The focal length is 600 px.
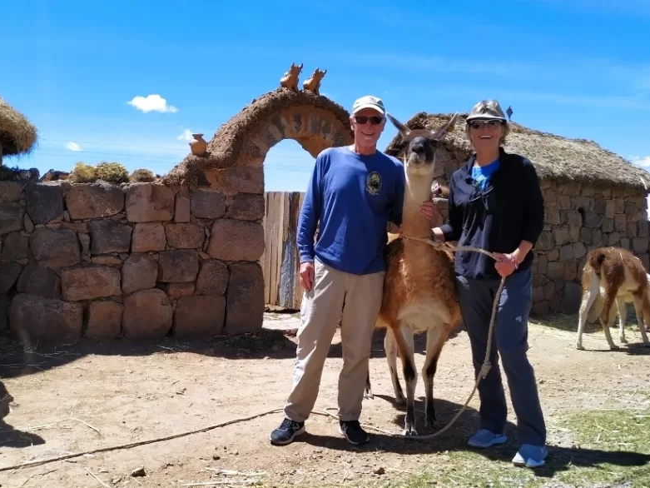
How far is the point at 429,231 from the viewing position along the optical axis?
13.0 feet

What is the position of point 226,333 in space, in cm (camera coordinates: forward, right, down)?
(723, -118, 107)

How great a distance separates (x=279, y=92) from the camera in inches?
292

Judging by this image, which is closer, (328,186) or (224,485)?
(224,485)

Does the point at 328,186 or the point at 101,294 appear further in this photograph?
the point at 101,294

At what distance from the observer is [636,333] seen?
345 inches

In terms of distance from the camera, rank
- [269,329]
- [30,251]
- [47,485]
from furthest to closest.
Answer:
[269,329] → [30,251] → [47,485]

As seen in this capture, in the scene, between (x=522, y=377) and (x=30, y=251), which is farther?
(x=30, y=251)

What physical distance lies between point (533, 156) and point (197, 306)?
20.6 ft

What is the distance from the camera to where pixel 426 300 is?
3944mm

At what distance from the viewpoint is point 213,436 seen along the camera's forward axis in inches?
156

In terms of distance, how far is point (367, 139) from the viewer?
382 centimetres

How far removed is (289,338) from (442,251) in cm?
374

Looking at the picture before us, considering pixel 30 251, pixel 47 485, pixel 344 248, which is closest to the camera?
pixel 47 485

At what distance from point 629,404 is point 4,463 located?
14.9 ft

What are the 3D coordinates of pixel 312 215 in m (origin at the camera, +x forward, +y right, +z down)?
(3.94, -0.08, -0.19)

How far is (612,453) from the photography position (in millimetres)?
3653

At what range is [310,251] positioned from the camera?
3.91 metres

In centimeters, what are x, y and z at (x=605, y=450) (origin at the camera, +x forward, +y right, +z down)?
(371, 171, 126)

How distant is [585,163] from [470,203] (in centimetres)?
825

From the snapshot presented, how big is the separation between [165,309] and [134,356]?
0.80 metres

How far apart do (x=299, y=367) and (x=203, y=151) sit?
390cm

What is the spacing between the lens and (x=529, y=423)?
11.3 ft
